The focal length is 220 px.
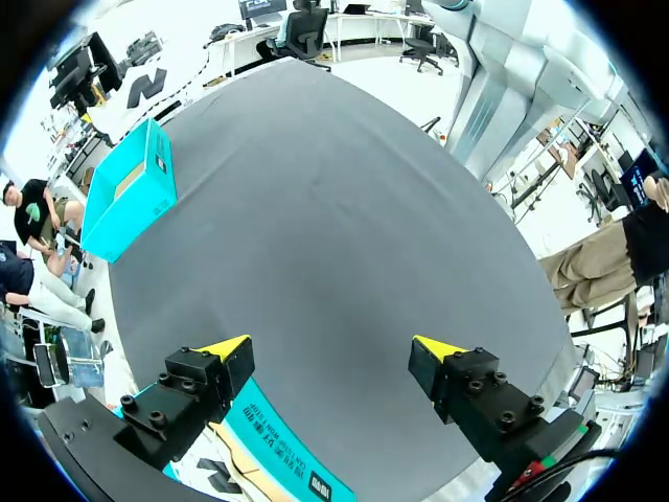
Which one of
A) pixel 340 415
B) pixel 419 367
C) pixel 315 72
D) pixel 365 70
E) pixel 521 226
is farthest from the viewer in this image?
pixel 365 70

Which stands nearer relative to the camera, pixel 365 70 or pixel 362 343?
pixel 362 343

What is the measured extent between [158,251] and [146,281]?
0.259 ft

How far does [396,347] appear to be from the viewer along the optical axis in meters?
0.335

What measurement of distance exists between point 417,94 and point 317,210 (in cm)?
231.4

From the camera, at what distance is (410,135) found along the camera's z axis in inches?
19.55

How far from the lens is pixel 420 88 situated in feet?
5.924

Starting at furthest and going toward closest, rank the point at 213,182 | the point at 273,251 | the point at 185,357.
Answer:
the point at 213,182
the point at 273,251
the point at 185,357

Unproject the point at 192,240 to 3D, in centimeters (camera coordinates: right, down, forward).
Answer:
(-30.5, -3.5, 41.1)

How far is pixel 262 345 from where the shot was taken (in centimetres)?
34.1

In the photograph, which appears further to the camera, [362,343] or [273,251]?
[273,251]

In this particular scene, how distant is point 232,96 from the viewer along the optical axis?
0.616m

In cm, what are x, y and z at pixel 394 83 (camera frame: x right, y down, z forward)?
(69.8, -195.9, 186.0)

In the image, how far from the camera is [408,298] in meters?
0.362

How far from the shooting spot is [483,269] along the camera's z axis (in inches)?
14.72

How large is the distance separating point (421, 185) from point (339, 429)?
0.506 meters

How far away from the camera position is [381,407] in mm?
301

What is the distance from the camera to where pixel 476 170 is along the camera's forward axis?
727 mm

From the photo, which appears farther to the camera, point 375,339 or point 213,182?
point 213,182

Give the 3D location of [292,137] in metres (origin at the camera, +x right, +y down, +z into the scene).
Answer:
(-0.104, -0.303, 0.500)

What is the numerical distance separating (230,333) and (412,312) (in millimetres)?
322

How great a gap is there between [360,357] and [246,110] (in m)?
0.757

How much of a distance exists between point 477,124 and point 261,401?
96.1 cm
